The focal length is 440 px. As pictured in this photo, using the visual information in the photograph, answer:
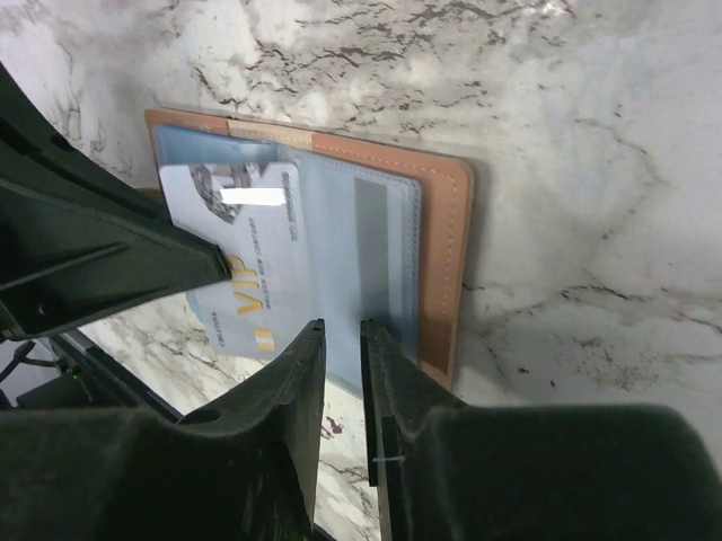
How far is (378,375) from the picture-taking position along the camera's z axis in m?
0.104

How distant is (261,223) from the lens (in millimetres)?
159

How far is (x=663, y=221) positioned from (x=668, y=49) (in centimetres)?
3.4

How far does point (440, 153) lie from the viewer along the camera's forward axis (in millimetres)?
122

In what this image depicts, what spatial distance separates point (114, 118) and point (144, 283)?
0.382ft

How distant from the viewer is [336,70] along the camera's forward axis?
5.25 inches

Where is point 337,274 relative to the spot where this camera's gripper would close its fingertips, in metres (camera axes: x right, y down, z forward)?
(-0.003, -0.019, 0.004)

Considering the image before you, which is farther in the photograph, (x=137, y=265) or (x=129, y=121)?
(x=129, y=121)

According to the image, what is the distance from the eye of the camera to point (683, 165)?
89mm

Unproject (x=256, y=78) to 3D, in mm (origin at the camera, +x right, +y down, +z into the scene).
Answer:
(-38, -69, 156)

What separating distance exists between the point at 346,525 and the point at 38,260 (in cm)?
19.6

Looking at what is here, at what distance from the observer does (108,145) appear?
0.818 ft

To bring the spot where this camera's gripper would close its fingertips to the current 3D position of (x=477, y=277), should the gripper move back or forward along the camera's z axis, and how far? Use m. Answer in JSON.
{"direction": "back", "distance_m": 0.019}

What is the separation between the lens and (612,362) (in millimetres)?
113

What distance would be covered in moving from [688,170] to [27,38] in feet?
1.126

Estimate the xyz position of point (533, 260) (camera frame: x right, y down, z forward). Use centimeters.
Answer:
(4.5, -0.3, 11.7)

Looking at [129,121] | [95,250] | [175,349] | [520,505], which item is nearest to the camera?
[520,505]

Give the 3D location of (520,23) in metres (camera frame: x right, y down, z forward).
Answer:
(0.035, -0.056, 0.098)

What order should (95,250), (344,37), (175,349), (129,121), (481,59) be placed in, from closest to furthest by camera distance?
(481,59), (344,37), (95,250), (129,121), (175,349)

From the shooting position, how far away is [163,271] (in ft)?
0.552

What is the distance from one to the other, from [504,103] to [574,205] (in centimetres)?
3.0

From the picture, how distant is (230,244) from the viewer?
0.168 m

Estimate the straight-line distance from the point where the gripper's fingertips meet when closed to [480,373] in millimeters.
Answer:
45

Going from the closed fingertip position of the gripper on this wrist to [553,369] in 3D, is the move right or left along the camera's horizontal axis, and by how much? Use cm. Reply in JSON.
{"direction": "right", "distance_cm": 5.9}

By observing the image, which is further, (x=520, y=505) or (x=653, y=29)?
(x=653, y=29)

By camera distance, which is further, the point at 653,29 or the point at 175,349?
the point at 175,349
